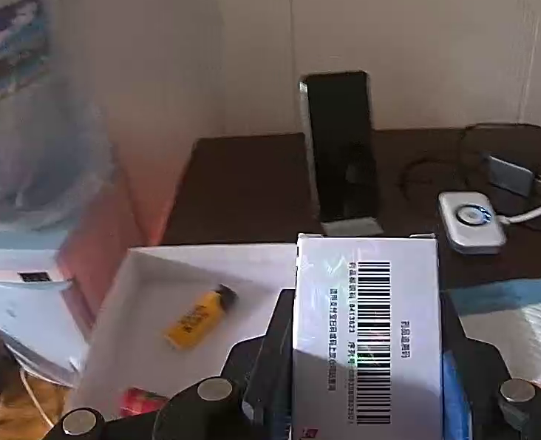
**Question:** Out of the surface at x=7, y=279 and the surface at x=304, y=217, which is closer in?
**Answer:** The surface at x=304, y=217.

**Question:** How far is the surface at x=271, y=411 from where the picture was taken? Give it in centimeters.
**Answer:** Roughly 8.0 centimetres.

**Question:** How far does the camera sit from the surface at x=514, y=208? Give it in centimeters.
**Answer:** Roughly 49.6 centimetres.

